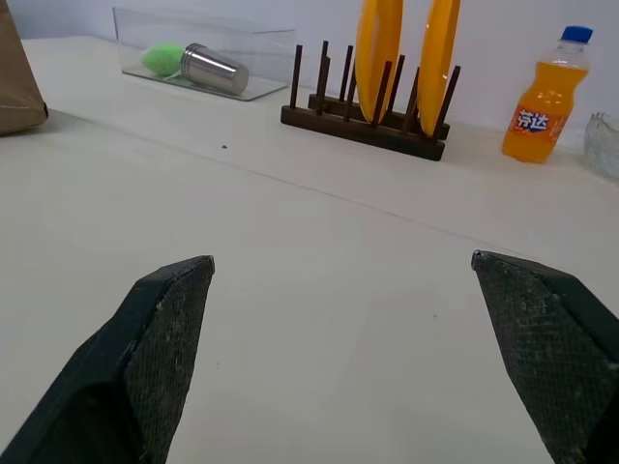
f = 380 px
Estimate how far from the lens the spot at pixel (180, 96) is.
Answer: 543 mm
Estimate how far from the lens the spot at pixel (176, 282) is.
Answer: 78 mm
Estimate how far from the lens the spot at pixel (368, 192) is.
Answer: 358 mm
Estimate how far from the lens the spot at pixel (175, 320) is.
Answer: 77 mm
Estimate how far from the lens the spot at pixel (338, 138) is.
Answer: 480 mm
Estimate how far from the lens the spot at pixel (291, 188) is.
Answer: 338 mm
